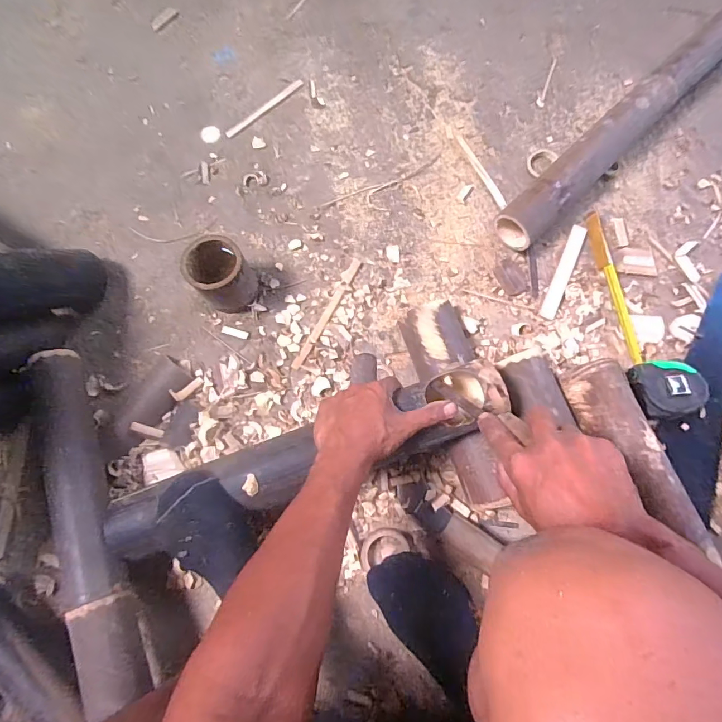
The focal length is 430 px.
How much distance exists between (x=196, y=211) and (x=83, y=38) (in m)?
0.408

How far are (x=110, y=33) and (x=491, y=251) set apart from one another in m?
0.771

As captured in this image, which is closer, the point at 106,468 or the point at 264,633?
the point at 264,633

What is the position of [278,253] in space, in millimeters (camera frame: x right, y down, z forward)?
(-129, -169, 668)

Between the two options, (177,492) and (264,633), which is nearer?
(264,633)

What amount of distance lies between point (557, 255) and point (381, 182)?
0.298 metres

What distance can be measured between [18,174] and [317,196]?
47.5cm

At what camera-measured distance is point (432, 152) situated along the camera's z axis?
2.302 feet

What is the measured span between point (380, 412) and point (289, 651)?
24.2cm

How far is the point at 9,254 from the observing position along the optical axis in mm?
545

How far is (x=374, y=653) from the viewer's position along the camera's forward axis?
53.4 cm

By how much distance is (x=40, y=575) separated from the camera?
0.558 meters

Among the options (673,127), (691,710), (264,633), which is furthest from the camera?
(673,127)

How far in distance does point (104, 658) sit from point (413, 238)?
26.00 inches

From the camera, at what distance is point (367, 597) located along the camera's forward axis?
55.0 centimetres

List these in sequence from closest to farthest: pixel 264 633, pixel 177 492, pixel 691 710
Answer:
pixel 691 710 < pixel 264 633 < pixel 177 492

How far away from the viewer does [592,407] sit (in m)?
0.529

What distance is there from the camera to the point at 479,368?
0.513 metres

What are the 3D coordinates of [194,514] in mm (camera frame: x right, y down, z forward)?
(-186, 172, 479)

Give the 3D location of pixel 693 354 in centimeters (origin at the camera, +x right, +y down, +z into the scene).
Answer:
(47.7, -0.9, 61.2)

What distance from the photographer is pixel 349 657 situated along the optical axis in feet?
1.738

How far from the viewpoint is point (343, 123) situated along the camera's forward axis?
71.3 cm

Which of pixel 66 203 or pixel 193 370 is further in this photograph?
pixel 66 203
